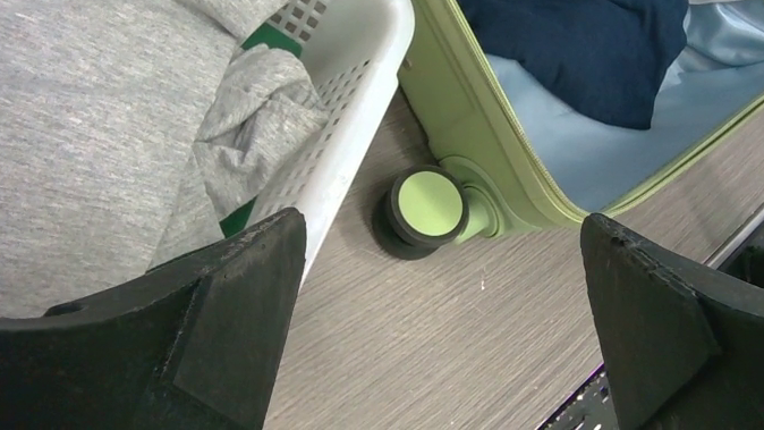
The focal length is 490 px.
Operator: If the gripper were to line up with the grey cloth at <134, 134>, would it shift left or right?
Robot: left
Operator: does the gripper's pointing line pass within 3.2 centimetres of the white basket at <348, 18>
Robot: No
Operator: How much more must the gripper move forward for its fingers to be level with the white basket at <348, 18>? In cm, please.
Robot: 17.7
